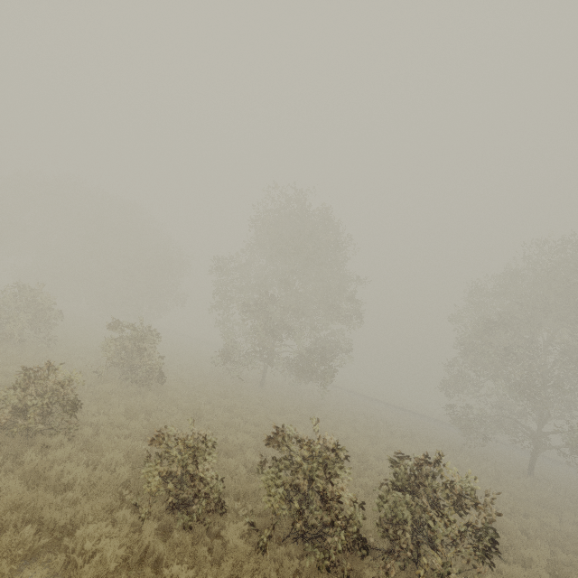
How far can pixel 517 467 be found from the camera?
924 inches

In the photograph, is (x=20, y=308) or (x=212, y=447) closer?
(x=212, y=447)

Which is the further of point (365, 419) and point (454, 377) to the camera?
point (454, 377)

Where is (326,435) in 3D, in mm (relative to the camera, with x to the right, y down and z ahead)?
(963, 3771, 7426)

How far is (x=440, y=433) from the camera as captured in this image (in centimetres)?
3136

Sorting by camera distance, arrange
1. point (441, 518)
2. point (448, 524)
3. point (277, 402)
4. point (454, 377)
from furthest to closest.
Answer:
point (454, 377)
point (277, 402)
point (441, 518)
point (448, 524)

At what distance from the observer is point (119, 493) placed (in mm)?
7109

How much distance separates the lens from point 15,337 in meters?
15.0

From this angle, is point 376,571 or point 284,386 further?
point 284,386

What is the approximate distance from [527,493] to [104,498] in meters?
22.2

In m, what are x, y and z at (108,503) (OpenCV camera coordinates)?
(-3.96, 4.71, 6.35)

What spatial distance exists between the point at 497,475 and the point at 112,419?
23.4 m

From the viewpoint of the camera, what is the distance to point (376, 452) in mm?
16469

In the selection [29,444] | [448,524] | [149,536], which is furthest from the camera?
[29,444]

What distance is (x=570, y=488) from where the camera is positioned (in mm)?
22156

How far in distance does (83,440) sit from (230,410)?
8.08 m

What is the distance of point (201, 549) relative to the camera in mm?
5836

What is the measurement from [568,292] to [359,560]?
75.5ft

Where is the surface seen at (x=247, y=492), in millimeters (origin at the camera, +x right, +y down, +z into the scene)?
(-1160, 5748, 8156)

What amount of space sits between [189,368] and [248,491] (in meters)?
16.6
